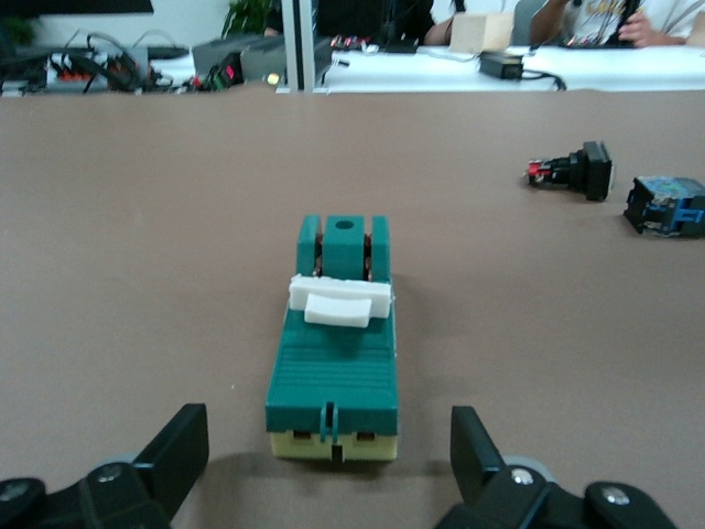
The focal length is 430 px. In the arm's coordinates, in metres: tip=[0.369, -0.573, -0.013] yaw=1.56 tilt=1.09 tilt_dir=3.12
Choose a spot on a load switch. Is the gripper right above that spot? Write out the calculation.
Load switch: at (336, 353)
Going straight down, the gripper lands at: (329, 430)
Offset right in the picture ~ 0.004 m
Offset up in the picture ~ 0.010 m
Picture right, in the arm's axes = (cos(yaw), sin(yaw)) = (cos(1.56), sin(1.56)) = (0.011, 1.000)
Picture up, in the arm's axes = (-sin(yaw), cos(yaw)) = (-1.000, 0.011)
Move = offset right * picture right + offset up * picture up = 0.004 * (0.011, 1.000) + 0.010 * (-1.000, 0.011) = (-0.010, 0.004) m
Goal = tip + move = (0.369, -0.573) + (-0.010, 0.004) = (0.359, -0.569) m
Length of the move = sqrt((-0.010)**2 + 0.004**2) = 0.011 m
Lined up (within 0.02 m)? 0.011 < 0.02, so yes
